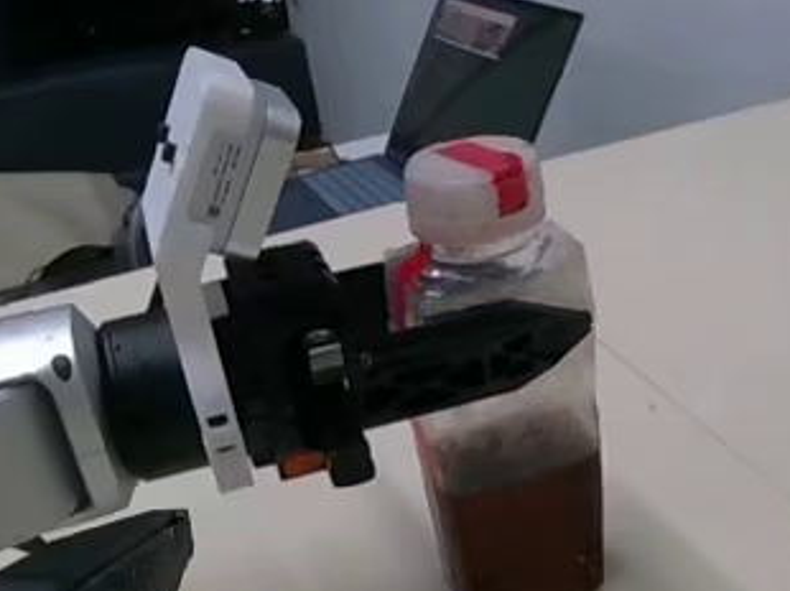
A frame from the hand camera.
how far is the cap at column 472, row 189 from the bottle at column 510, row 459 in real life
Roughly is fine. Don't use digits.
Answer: Nine centimetres.
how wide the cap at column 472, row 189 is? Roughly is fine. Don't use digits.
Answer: Four centimetres.
